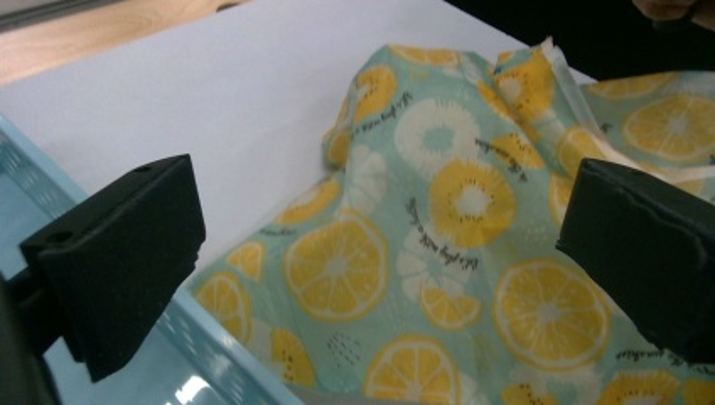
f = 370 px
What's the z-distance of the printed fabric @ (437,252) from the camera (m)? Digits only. 0.187
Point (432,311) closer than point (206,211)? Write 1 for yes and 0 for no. 1
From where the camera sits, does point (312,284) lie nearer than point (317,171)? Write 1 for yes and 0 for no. 1
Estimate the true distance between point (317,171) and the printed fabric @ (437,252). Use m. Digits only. 0.136
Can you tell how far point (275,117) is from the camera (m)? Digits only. 0.317
